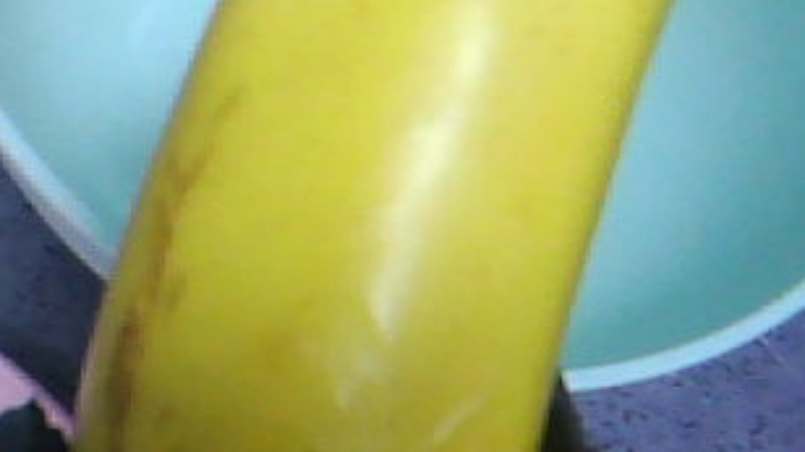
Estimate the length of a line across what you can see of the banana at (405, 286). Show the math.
Physical size ~ 3.6 cm
Edges: (132, 224), (565, 323)
Apparent size = sqrt((565 - 132)**2 + (323 - 224)**2) = 444 px
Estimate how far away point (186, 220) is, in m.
0.097
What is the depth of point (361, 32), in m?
0.096
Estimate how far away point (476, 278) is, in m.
0.096
